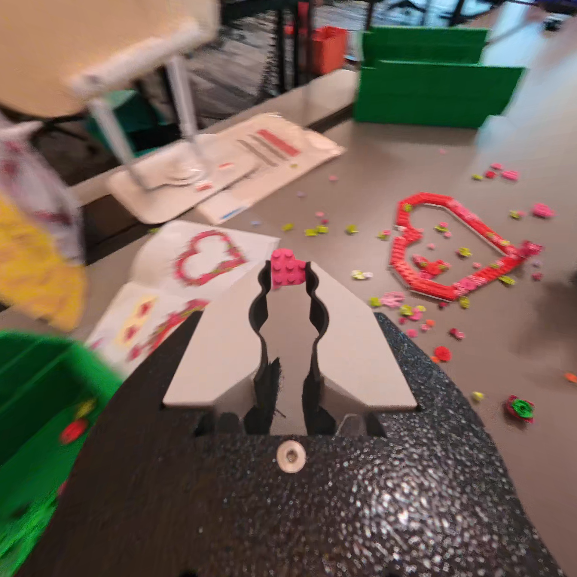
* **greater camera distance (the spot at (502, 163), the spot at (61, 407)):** spot at (502, 163)
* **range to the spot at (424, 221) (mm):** 368
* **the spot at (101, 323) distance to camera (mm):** 284
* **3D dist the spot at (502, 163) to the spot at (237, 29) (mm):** 4584
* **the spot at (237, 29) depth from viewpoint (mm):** 3355
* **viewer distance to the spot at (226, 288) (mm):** 303
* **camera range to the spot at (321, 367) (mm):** 73
